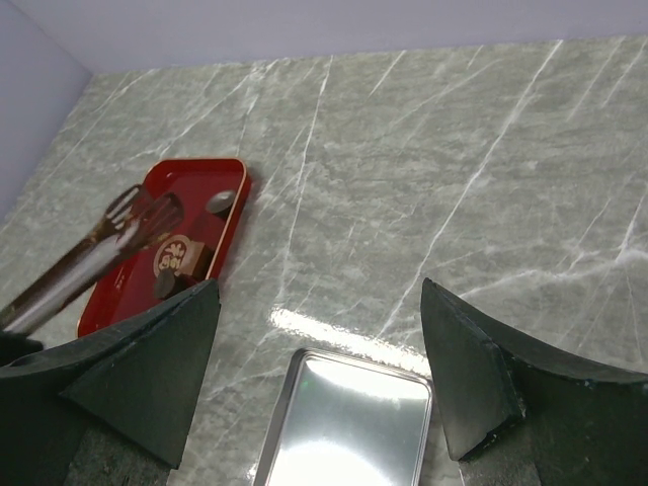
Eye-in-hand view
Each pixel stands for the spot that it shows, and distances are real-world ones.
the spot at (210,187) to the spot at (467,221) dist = 30cm.
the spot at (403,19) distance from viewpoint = 40cm.
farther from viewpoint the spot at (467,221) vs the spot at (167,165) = The spot at (167,165).
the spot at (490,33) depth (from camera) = 38cm.
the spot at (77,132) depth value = 68cm.
